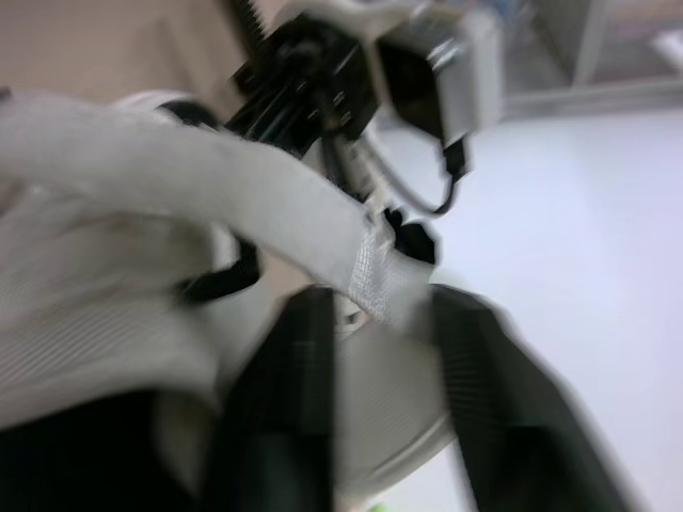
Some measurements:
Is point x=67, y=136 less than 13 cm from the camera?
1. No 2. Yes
2
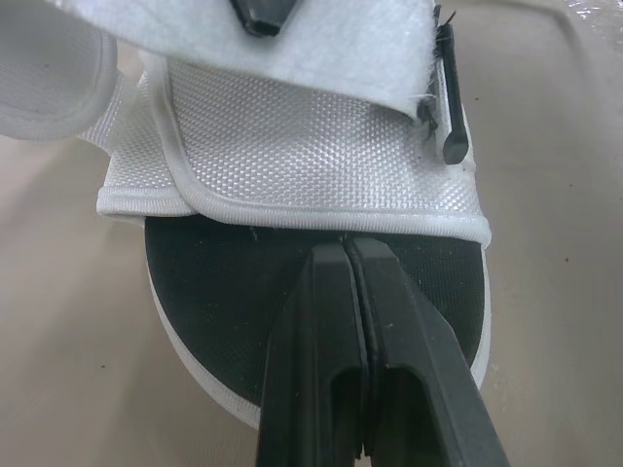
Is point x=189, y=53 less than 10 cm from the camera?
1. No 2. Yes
2
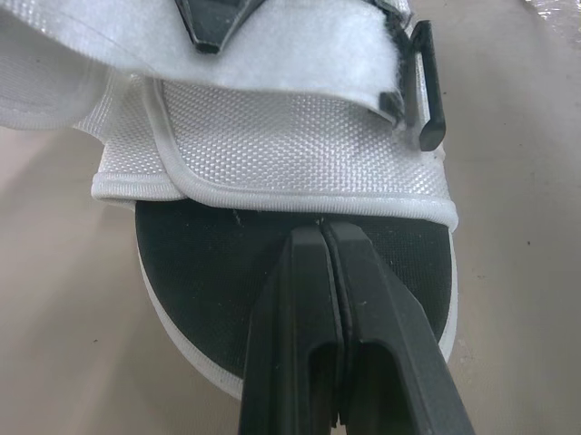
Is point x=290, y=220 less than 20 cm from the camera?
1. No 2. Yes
2
